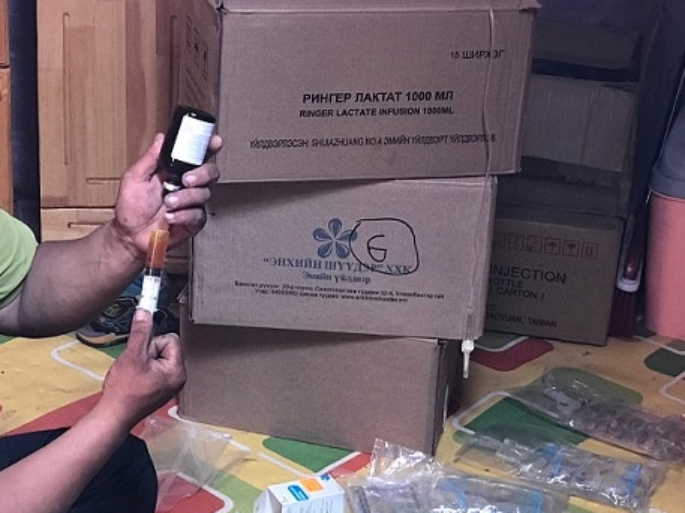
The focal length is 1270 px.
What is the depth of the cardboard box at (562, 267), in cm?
272.7
